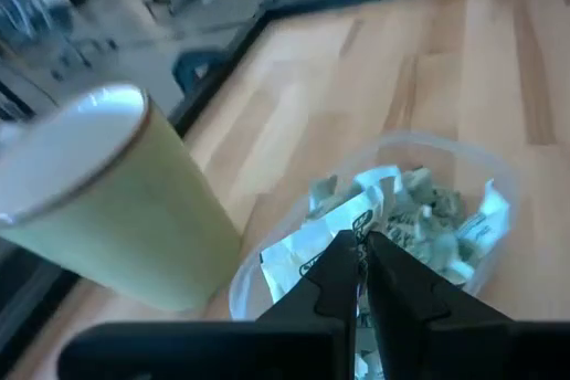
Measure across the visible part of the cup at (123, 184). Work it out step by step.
Real span ≈ 9.1 cm
Edges: (80, 274), (159, 112)
Span in the image = √((159 - 80)² + (274 - 112)²) = 180 px
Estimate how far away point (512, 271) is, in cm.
18.6
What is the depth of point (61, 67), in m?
3.424
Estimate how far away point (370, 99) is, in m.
0.322
